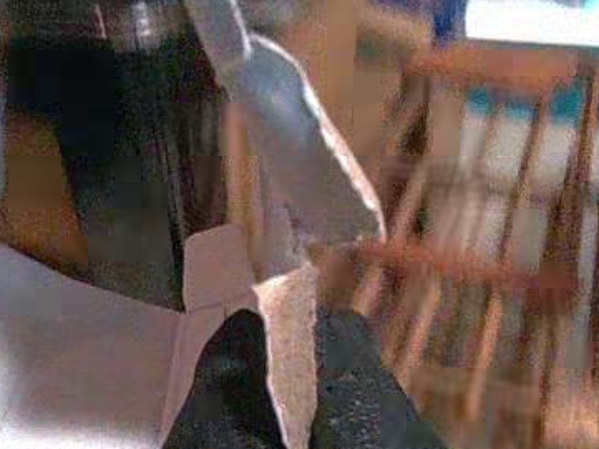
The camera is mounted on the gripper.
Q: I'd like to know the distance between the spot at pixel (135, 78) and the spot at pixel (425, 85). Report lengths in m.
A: About 0.551 meters
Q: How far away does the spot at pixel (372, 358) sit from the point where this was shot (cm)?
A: About 7.2 centimeters
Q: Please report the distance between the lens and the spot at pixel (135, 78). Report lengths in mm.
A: About 366 millimeters
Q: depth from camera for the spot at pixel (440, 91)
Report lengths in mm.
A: About 849 millimeters
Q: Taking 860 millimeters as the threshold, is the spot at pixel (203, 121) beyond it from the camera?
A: No
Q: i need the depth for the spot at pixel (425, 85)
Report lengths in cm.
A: About 85.4 centimeters
